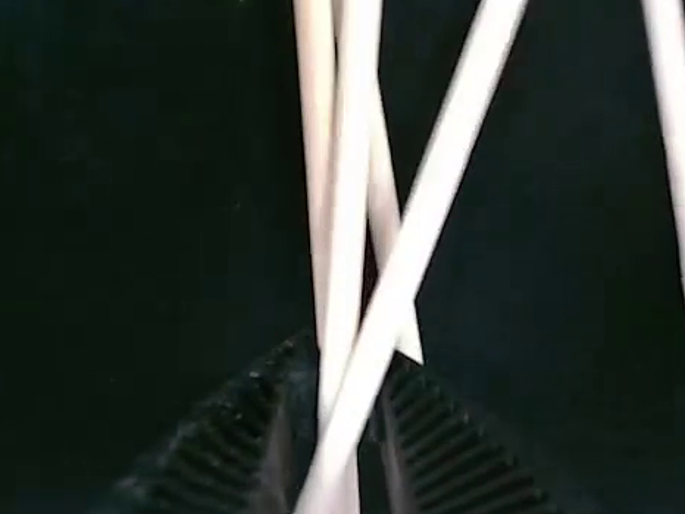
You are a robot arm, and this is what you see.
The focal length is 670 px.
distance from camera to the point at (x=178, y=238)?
approx. 12.3 cm

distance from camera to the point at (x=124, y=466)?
approx. 13.7 cm

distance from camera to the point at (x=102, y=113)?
approx. 11.7 cm

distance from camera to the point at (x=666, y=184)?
approx. 12.2 cm

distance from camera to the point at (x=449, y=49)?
approx. 11.3 cm

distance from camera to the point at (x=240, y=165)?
approx. 12.0 cm

